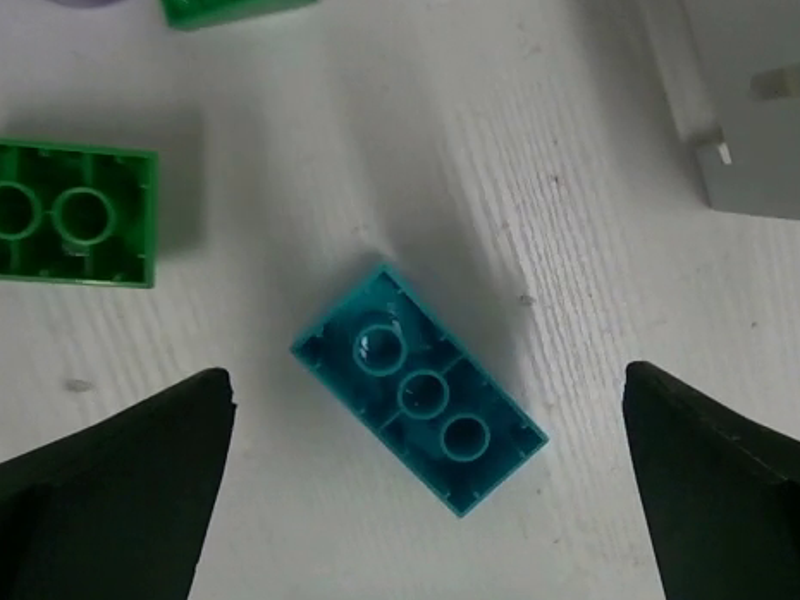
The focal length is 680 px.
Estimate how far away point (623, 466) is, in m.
0.207
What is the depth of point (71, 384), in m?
0.181
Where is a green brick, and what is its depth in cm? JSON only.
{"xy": [52, 212], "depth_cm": 15.2}
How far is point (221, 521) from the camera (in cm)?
19.3
